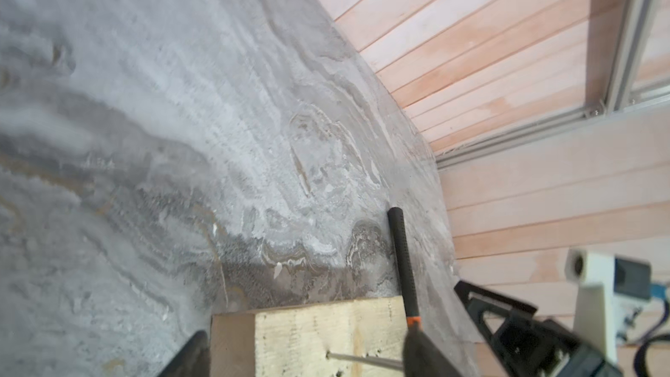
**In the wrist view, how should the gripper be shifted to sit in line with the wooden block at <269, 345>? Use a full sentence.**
For a straight-on approach to the wooden block at <269, 345>, shift the end effector 0.019 meters to the left and 0.051 meters down.

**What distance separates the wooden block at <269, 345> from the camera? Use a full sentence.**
Relative to the camera, the wooden block at <269, 345> sits at a depth of 0.147 meters.

